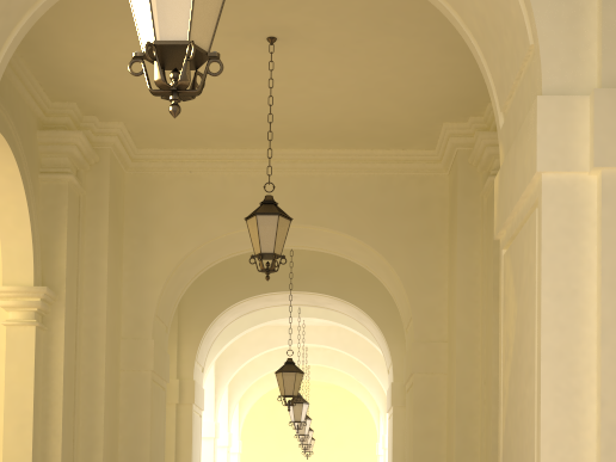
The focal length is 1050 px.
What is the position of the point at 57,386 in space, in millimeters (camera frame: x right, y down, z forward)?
(-3016, 1834, 12471)

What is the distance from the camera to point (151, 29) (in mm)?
4453

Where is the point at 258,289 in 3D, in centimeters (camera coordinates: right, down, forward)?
(-90, 105, 1914)

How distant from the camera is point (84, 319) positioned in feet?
44.2

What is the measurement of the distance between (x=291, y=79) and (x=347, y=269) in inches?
279

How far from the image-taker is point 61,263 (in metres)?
12.9

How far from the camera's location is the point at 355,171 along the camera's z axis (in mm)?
14887

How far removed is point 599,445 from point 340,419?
116 ft

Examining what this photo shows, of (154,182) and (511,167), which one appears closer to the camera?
(511,167)

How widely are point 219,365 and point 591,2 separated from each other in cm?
2252

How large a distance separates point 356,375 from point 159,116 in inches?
750

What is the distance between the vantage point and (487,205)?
13.4 meters

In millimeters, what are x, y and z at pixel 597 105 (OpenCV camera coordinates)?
(1558, -652, 5945)

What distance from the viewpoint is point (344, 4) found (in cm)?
1086

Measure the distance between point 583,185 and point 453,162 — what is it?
335 inches

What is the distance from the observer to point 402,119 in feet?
45.1

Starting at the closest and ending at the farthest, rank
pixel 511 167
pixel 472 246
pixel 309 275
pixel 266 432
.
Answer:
pixel 511 167 < pixel 472 246 < pixel 309 275 < pixel 266 432

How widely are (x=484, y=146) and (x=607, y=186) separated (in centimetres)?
728

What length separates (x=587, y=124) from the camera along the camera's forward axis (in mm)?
6025

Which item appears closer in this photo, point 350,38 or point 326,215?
point 350,38

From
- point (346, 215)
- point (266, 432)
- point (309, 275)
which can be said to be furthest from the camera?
point (266, 432)

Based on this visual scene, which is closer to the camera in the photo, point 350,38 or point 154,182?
point 350,38

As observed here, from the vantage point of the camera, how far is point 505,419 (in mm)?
6752
